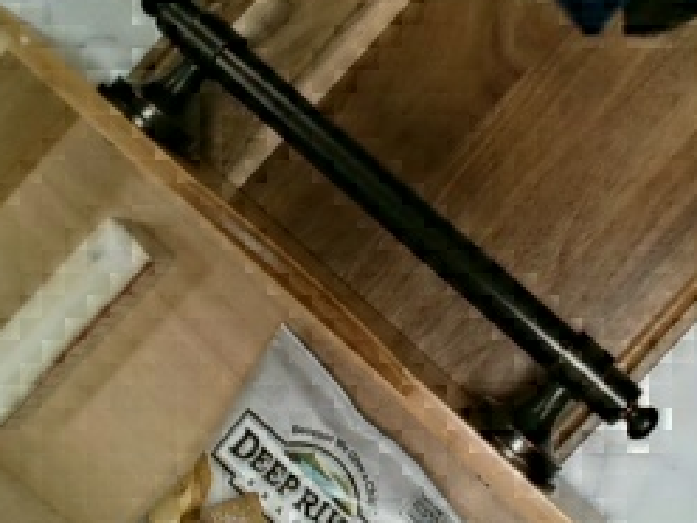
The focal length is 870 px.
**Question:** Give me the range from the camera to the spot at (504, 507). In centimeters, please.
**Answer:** Approx. 42.1 centimeters.

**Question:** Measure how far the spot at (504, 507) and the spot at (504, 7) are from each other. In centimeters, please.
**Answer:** Approx. 25.5 centimeters.

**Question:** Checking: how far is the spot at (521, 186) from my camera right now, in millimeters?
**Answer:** Approx. 439 millimeters.

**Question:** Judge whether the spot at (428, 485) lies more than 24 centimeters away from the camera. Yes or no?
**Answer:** Yes.

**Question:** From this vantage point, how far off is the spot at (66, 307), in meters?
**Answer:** Approx. 0.443 meters.

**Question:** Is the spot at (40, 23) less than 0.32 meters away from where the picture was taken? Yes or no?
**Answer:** No.

